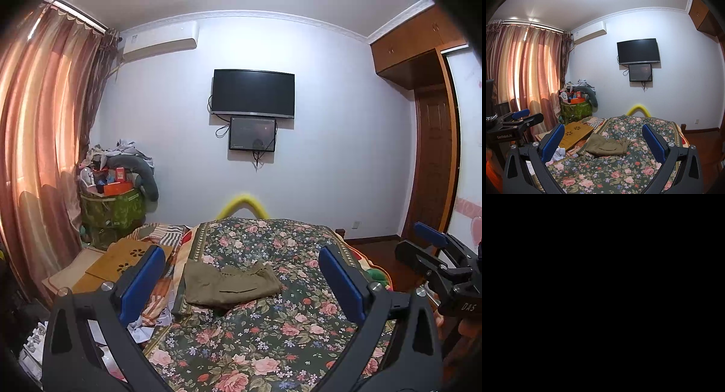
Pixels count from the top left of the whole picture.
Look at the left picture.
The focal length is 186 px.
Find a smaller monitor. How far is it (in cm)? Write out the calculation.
Pixel: (252, 134)
Opposite edges: (228, 133), (275, 136)
Size in the image = sqrt((275 - 228)**2 + (136 - 133)**2) = 47 px
Physical size ~ 40.6 cm
Depth = focal length * physical size / size in the image = 186 * 40.6 / 47 = 160.7 cm
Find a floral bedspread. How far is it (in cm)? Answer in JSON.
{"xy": [271, 341], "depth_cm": 31.6}
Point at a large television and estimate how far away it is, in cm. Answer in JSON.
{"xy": [253, 92], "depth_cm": 143.9}
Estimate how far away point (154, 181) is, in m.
1.626
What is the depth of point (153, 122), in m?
1.567
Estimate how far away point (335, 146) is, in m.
1.611
